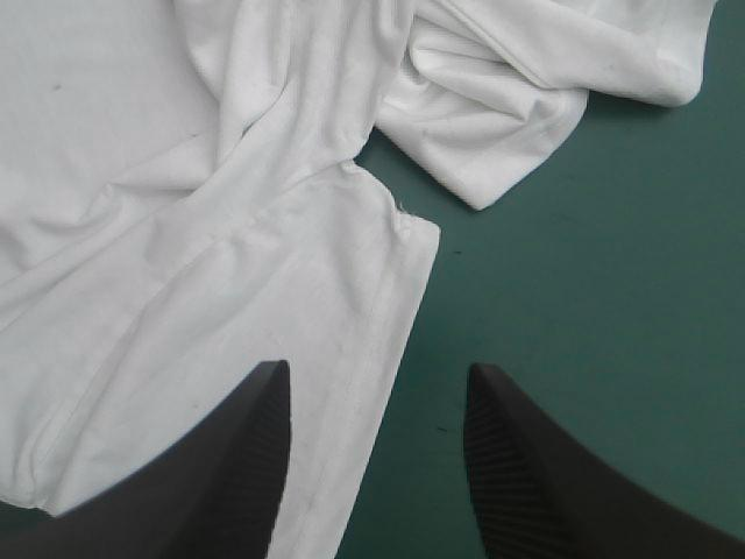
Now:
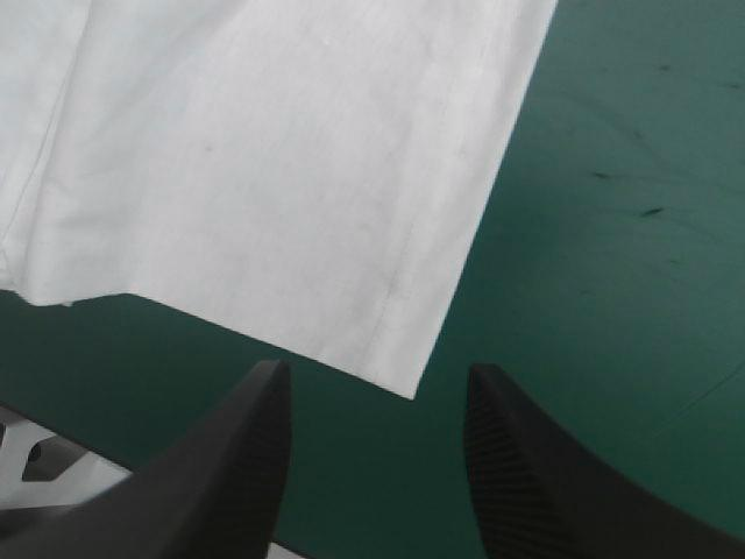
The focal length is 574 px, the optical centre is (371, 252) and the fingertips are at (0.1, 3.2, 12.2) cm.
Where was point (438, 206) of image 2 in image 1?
[343, 447]
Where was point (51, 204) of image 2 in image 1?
[87, 444]
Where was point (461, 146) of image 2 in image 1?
[358, 409]
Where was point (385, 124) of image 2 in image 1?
[312, 392]
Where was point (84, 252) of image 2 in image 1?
[101, 477]
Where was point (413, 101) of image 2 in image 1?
[330, 380]
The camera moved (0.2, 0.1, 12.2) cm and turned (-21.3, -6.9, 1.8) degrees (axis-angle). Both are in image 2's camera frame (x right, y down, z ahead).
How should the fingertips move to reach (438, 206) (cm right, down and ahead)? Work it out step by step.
Same point in image 1: (343, 447)
Lens distortion: small
With the camera's turn undone = (343, 447) rotated by (21.3, 6.9, -1.8) degrees = (415, 226)
Parallax in x = 415 - 438 = -23 px
Pixels from centre = 415 - 371 = 44 px
Depth = (focal length × move right - pixels from centre × move ahead) / parallax = (574 × 0.2 - 44 × 12.2) / (-23) = (114.8 - 536.8) / (-23) = -422 / (-23) = 18.3 cm
Right of the camera = (x - centre x) × depth / focal length = (438 - 371) × 18.3 / 574 = 2.1 cm
Down from the camera = (y - centre y) × depth / focal length = (206 - 252) × 18.3 / 574 = -1.5 cm
Offset = (right, down, depth) - fingertips = (2.1, -1.5, 18.3) - (0.1, 3.2, 12.2) = (2.0, -4.7, 6.1) cm
Is that point where the fingertips would close? no
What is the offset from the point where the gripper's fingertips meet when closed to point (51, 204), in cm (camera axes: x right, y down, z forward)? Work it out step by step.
Same point in image 1: (87, 444)
Lens distortion: small
With the camera's turn undone = (87, 444) rotated by (21.3, 6.9, -1.8) degrees = (183, 227)
Parallax in x = 183 - 51 = 132 px
Pixels from centre = 183 - 371 = -188 px
Depth = (focal length × move right - pixels from centre × move ahead) / parallax = (574 × 0.2 - (-188) × 12.2) / 132 = (114.8 - (-2293.6)) / 132 = 2408.4 / 132 = 18.2 cm
Right of the camera = (x - centre x) × depth / focal length = (51 - 371) × 18.2 / 574 = -10.1 cm
Down from the camera = (y - centre y) × depth / focal length = (204 - 252) × 18.2 / 574 = -1.5 cm
Offset = (right, down, depth) - fingertips = (-10.1, -1.5, 18.2) - (0.1, 3.2, 12.2) = (-10.2, -4.7, 6.0) cm
Is that point where the fingertips would close? no
